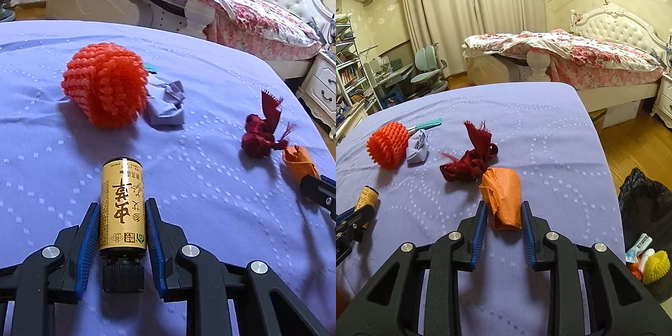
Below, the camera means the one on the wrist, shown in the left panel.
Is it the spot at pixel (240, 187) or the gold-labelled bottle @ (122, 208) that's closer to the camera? the gold-labelled bottle @ (122, 208)
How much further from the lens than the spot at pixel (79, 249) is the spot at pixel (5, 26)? 6.9 inches
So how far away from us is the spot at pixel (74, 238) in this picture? 3.3 inches
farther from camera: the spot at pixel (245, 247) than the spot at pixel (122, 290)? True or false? true
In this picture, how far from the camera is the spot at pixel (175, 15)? 26.0 inches
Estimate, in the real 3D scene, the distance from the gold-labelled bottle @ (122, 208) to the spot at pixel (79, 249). 1.3 inches
